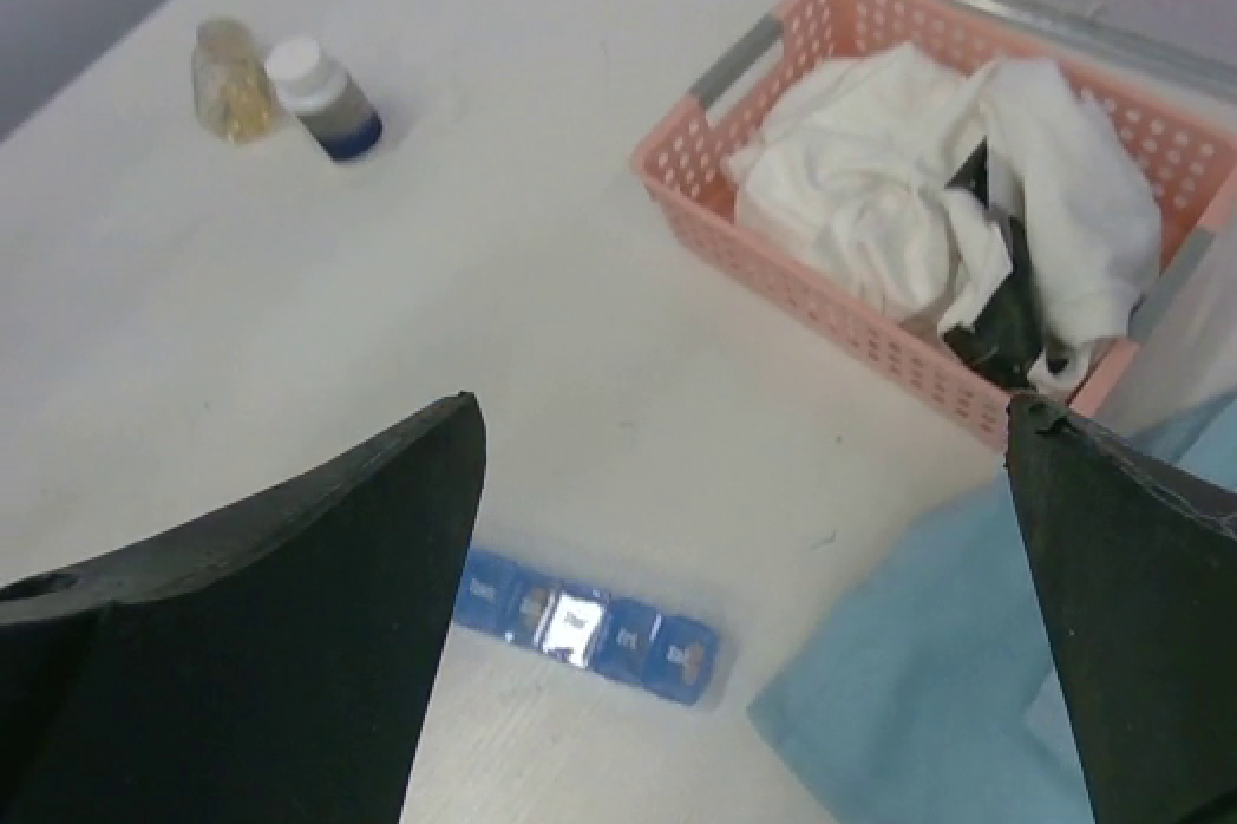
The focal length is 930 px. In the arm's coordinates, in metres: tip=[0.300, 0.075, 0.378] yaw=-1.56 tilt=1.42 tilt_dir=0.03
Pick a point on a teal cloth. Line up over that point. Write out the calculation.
Teal cloth: at (914, 716)
Going straight down, the gripper lands at: (831, 703)
Offset right in the image ≈ 0.040 m
Offset up in the image ≈ -0.007 m
Image right, in the arm's axes = (cos(yaw), sin(yaw)) = (cos(-1.56), sin(-1.56)) = (0.011, -1.000)
Image up, in the arm's axes = (-sin(yaw), cos(yaw)) = (1.000, 0.011)
Move = offset right × image right + offset up × image up = 0.040 × (0.011, -1.000) + (-0.007) × (1.000, 0.011) = (-0.007, -0.040) m
New position = tip + move = (0.300, 0.075) + (-0.007, -0.040) = (0.293, 0.035) m
Distance to move = √((-0.007)² + (-0.040)²) = 0.041 m
Lined up before moving (within 0.02 m)? 0.041 ≥ 0.02, so no
